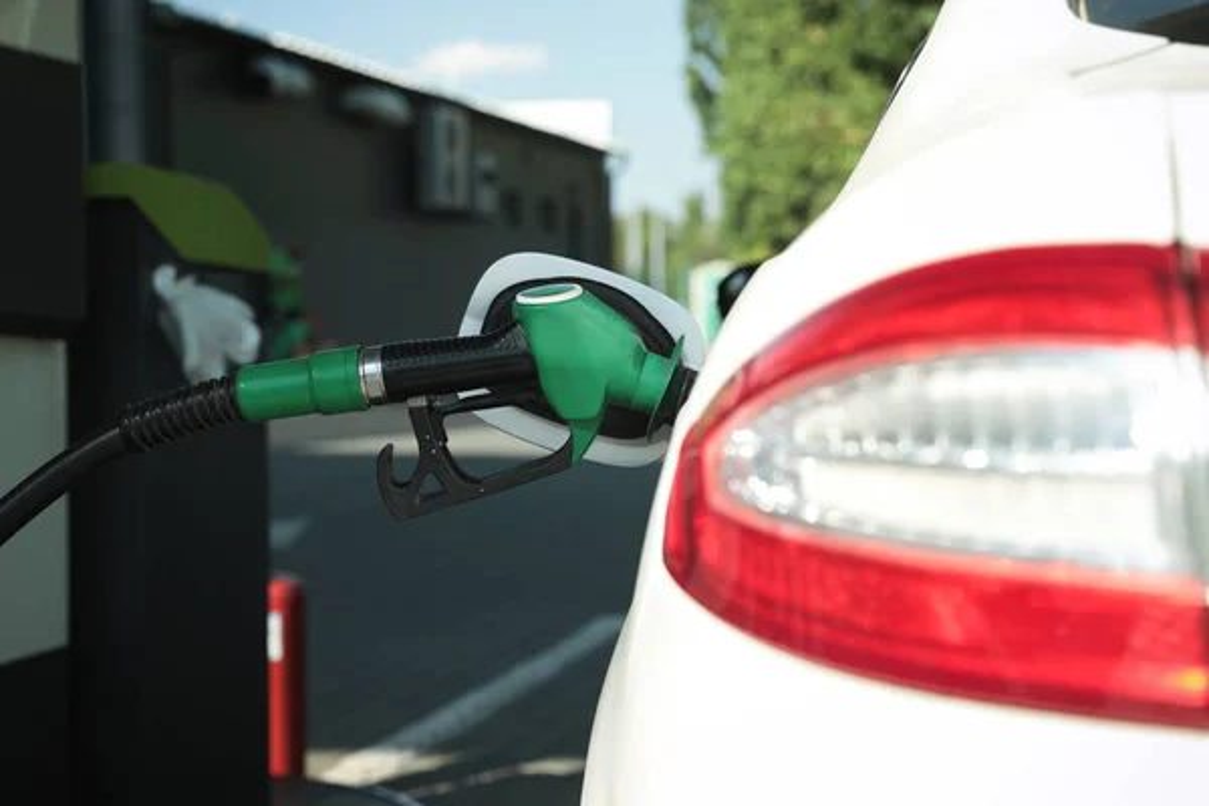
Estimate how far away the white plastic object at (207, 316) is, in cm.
281.4
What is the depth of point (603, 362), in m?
1.577
